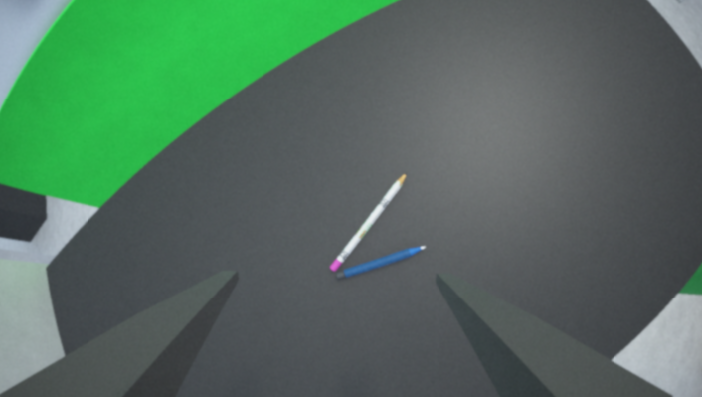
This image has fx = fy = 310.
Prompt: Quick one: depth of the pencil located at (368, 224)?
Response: 0.341 metres.

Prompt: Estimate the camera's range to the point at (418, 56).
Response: 0.375 metres.

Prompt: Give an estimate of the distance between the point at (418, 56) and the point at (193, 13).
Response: 0.442 metres.

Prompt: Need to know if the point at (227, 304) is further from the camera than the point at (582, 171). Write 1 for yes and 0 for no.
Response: 1

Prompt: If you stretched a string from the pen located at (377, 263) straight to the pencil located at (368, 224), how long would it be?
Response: 0.044 metres.

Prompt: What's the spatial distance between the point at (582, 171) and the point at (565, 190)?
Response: 0.037 metres.

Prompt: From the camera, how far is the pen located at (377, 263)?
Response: 0.329 metres.

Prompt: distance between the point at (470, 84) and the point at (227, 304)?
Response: 0.426 metres.

